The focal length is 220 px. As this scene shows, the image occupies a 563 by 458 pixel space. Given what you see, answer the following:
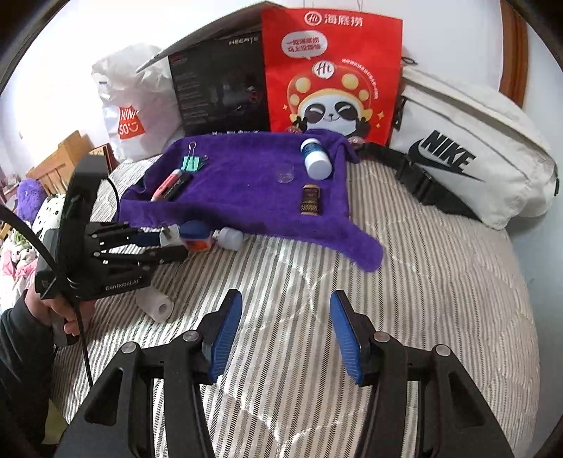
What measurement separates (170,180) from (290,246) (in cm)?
24.3

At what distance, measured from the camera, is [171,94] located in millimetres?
351

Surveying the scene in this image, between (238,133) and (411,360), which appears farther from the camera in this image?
(238,133)

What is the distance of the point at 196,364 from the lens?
0.065 metres

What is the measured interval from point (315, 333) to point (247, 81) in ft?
1.364

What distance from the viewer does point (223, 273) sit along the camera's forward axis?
224mm

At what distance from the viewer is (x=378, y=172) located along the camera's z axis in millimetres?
333

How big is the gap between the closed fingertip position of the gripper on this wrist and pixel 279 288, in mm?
81

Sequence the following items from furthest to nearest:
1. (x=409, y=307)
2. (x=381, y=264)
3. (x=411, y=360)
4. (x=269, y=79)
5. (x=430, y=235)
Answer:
(x=269, y=79), (x=430, y=235), (x=381, y=264), (x=409, y=307), (x=411, y=360)

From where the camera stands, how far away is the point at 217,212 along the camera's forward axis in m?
0.234

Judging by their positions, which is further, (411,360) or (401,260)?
(401,260)

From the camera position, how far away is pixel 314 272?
0.218m

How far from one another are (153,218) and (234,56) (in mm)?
318

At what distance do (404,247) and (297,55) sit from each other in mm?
336

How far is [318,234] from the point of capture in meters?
0.223

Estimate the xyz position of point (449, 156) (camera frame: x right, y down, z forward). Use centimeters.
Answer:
(25.4, -13.0, 24.9)

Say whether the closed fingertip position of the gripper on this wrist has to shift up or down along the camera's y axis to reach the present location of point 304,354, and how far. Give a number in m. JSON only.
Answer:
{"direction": "down", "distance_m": 0.061}

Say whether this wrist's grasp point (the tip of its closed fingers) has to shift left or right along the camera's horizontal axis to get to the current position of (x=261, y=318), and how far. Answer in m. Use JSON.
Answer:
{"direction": "left", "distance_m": 0.024}

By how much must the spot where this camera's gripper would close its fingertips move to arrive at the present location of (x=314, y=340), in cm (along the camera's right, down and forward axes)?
(2.4, 5.1, 4.4)

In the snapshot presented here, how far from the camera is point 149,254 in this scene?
0.186 metres

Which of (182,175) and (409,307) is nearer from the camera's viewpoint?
(409,307)

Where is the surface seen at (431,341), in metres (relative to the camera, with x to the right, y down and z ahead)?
(0.140, 0.098, 0.158)

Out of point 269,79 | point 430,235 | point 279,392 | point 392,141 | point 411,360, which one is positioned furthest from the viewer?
point 392,141

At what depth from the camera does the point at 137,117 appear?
0.318 m

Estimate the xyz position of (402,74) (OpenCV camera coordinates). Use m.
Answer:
(0.193, -0.274, 0.243)

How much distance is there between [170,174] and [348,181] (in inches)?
11.87

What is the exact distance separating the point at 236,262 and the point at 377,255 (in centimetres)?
14.8
